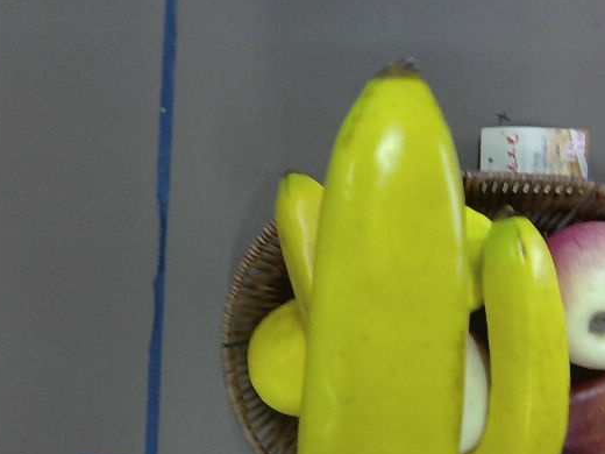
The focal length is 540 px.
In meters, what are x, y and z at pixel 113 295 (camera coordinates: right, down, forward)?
(-0.142, 0.051, 0.409)

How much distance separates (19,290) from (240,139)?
0.208 metres

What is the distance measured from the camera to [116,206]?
15.95 inches

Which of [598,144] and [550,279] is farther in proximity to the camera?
[598,144]

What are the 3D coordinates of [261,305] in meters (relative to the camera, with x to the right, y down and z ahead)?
(-0.028, 0.054, 0.366)

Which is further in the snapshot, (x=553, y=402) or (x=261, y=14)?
(x=261, y=14)

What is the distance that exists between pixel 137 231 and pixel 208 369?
116mm

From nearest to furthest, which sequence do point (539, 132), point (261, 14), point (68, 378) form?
point (539, 132) → point (261, 14) → point (68, 378)

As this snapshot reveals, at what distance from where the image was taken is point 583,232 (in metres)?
0.303

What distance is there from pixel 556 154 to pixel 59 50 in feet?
1.187

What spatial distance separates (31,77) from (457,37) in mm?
311

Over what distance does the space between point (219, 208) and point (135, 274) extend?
0.266 ft

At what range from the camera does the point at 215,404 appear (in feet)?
1.318

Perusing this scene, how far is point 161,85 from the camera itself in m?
0.396

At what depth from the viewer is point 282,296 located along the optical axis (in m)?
0.376

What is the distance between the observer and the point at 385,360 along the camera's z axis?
116 millimetres

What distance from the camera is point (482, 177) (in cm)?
32.3

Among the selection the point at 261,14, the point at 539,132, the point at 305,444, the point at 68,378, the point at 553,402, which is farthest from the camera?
the point at 68,378

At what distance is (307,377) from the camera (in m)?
0.127

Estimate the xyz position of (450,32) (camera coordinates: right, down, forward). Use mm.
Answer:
(102, -133, 367)

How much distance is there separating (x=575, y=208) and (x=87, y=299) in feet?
1.143

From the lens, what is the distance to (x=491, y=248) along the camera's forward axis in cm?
28.6
